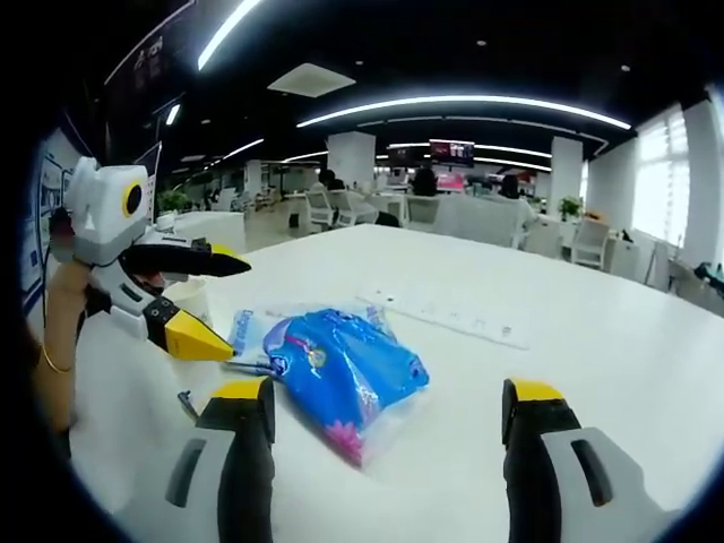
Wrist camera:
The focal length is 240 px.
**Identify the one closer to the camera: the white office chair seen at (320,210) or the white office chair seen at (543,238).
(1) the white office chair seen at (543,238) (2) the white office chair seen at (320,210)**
(1) the white office chair seen at (543,238)

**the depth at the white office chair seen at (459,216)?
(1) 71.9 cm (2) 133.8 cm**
(2) 133.8 cm

